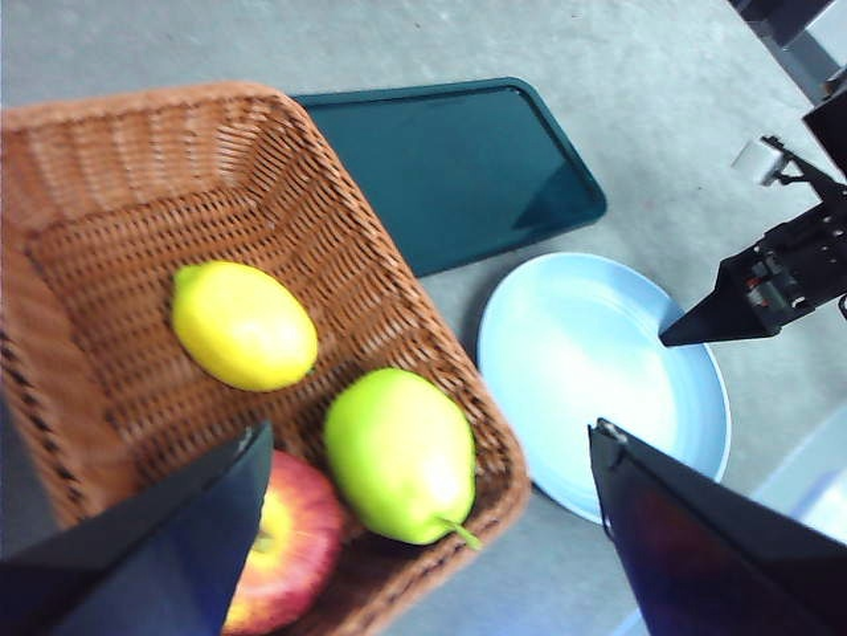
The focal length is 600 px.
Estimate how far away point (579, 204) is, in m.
0.532
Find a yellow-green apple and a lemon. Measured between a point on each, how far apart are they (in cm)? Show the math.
Yellow-green apple: at (400, 455), depth: about 27.0 cm
Lemon: at (245, 325), depth: about 29.1 cm
Difference across the image: about 9.6 cm
Depth difference = 29.1 - 27.0 = 2.1 cm
Straight-line distance = sqrt(difference across the image^2 + depth difference^2) = sqrt(9.6^2 + 2.1^2) = 9.8 cm
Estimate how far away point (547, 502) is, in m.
0.092
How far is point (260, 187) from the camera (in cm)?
38.8
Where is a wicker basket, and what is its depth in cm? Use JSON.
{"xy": [160, 159], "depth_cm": 35.1}
